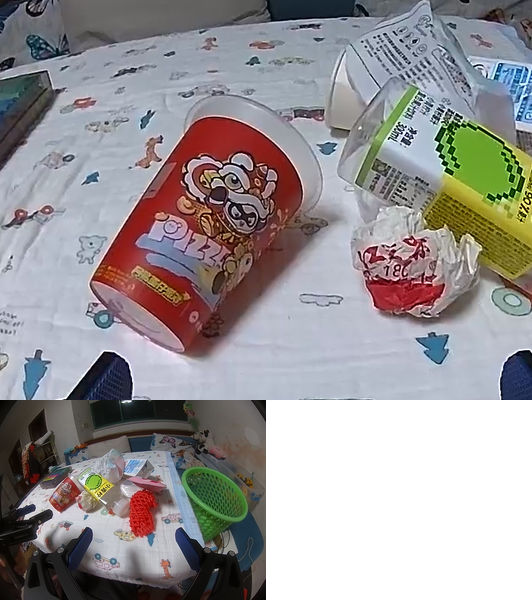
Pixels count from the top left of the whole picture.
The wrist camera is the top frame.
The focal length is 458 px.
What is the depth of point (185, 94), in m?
0.456
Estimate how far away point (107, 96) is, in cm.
47.8
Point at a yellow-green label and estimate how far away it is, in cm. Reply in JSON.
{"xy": [477, 186], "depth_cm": 20.4}
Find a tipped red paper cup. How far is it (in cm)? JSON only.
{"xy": [206, 227], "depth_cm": 20.4}
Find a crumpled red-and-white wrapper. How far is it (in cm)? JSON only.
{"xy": [414, 260], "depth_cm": 20.3}
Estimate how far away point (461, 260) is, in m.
0.199
